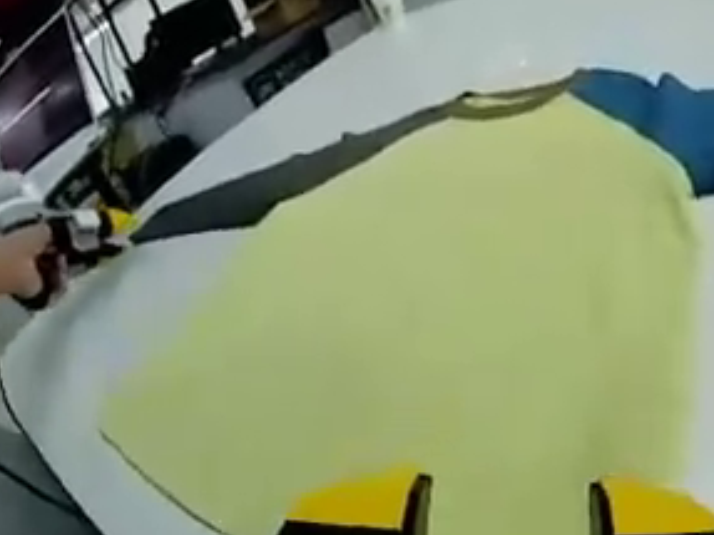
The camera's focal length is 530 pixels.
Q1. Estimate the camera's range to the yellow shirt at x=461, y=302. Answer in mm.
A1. That's 275 millimeters.

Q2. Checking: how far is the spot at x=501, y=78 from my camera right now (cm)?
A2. About 54.3 centimeters.

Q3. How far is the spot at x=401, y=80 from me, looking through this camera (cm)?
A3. About 70.0 centimeters.

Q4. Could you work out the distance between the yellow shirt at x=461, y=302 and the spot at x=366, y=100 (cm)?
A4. My estimate is 48.2 centimeters.

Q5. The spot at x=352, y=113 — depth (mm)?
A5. It's 667 millimeters away.

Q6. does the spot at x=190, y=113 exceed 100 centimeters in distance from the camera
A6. Yes

